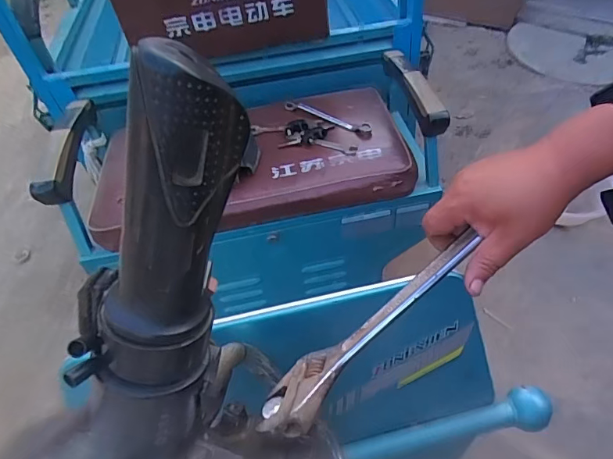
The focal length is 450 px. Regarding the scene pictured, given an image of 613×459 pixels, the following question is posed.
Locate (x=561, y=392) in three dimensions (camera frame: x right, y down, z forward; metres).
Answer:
(0.645, 0.412, 1.082)

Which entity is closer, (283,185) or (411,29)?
(283,185)

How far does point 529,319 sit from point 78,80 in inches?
50.58

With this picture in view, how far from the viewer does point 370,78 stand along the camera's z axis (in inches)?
40.79

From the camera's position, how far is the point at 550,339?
3.934 feet

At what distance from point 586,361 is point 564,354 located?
0.176 feet

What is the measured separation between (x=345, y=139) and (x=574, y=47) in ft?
5.786

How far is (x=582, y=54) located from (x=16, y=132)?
2.601 m

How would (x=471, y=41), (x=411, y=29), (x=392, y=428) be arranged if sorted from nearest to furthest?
(x=392, y=428) → (x=411, y=29) → (x=471, y=41)

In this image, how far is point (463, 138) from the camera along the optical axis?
5.865 ft

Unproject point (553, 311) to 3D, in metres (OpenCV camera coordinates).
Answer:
(0.719, 0.240, 1.246)

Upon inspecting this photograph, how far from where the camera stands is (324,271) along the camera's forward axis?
0.963 m

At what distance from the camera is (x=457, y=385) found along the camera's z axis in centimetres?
55.4

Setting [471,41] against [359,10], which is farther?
[471,41]

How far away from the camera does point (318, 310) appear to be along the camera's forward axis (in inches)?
19.02

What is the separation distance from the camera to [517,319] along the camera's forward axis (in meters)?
1.253

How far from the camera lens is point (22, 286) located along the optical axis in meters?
1.551

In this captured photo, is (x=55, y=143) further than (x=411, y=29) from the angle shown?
No

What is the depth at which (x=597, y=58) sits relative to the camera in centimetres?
196.9

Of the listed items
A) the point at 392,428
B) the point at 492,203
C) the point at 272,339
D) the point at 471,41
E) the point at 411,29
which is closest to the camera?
the point at 492,203

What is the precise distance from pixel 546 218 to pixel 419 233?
590 millimetres

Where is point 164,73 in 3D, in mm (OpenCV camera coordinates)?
(-43, -48, 141)

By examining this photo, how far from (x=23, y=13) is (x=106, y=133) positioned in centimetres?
26.2
